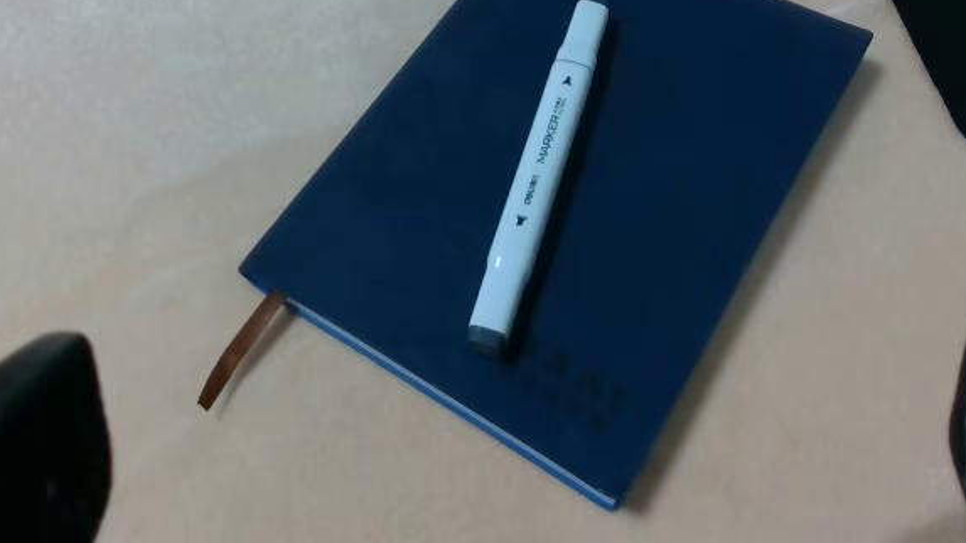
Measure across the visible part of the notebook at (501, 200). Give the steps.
Actual size ≈ 15.0 cm
Endpoints: (356, 123), (719, 318)
Apparent size = √((719 - 356)² + (318 - 123)²) = 412 px
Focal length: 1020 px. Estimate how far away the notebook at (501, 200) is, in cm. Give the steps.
Distance from the camera = focal length · actual size / apparent size = 1020 · 15.0 / 412 = 37.1 cm
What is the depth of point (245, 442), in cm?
33.6
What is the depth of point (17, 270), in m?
0.369
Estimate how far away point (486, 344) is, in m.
0.335
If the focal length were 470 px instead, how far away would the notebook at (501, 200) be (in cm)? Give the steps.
Distance from the camera = focal length · actual size / apparent size = 470 · 15.0 / 412 = 17.1 cm
